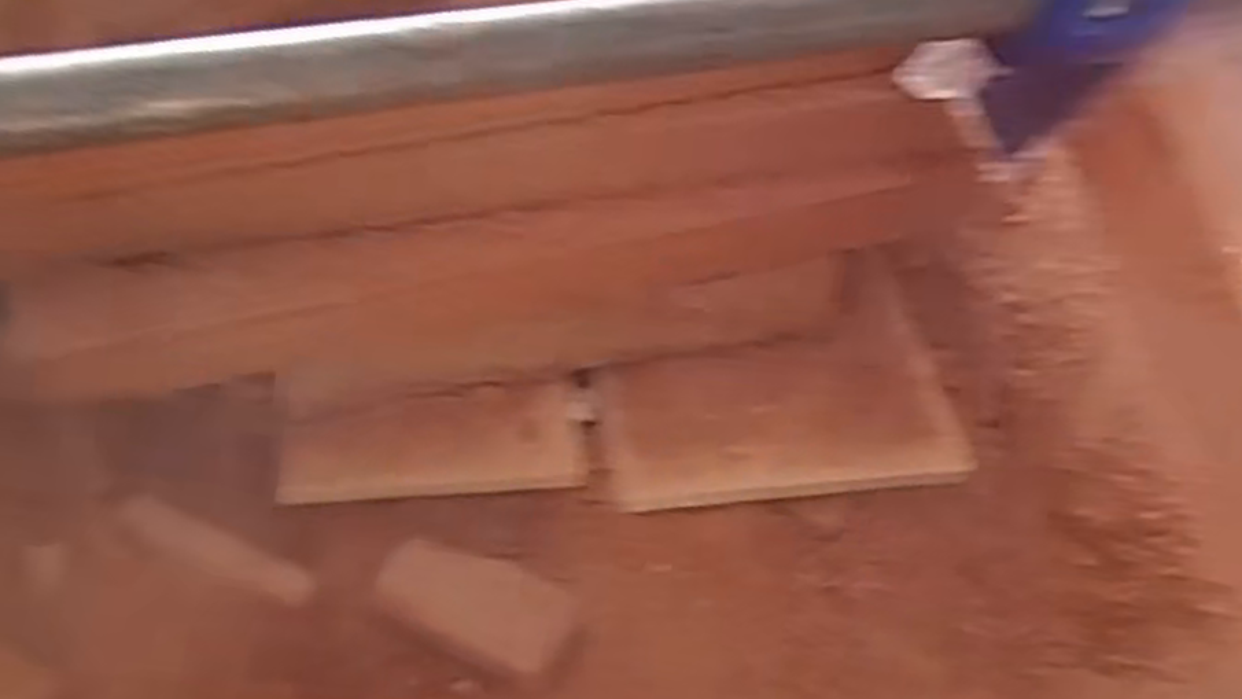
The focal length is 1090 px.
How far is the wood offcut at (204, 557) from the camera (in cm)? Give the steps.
Edge pixels: (118, 506), (311, 599)
True size ≈ 17.7 cm
Size in pixels = √((311 − 118)² + (599 − 506)²) = 214 px
Distance = focal length × true size / size in pixels = 1090 × 17.7 / 214 = 90.2 cm
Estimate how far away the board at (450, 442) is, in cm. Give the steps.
Edge pixels: (277, 454), (584, 432)
True size ≈ 26.1 cm
Size in pixels = √((584 − 277)² + (454 − 432)²) = 308 px
Distance = focal length × true size / size in pixels = 1090 × 26.1 / 308 = 92.4 cm
